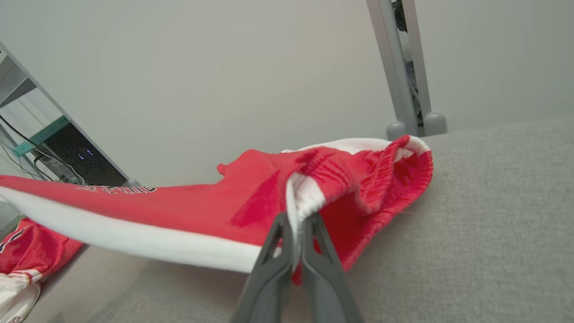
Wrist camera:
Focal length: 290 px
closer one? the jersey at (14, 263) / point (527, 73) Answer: the jersey at (14, 263)
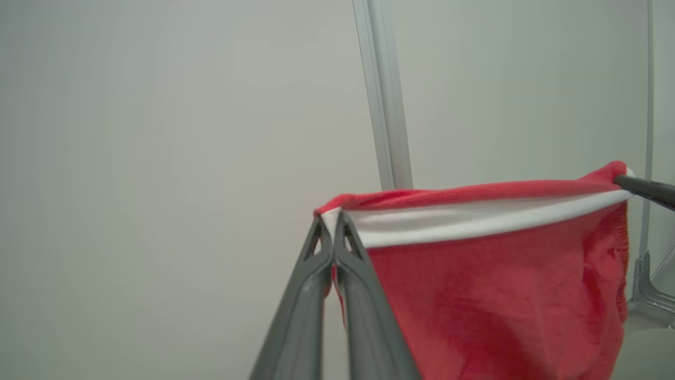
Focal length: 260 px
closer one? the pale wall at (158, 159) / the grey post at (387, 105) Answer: the pale wall
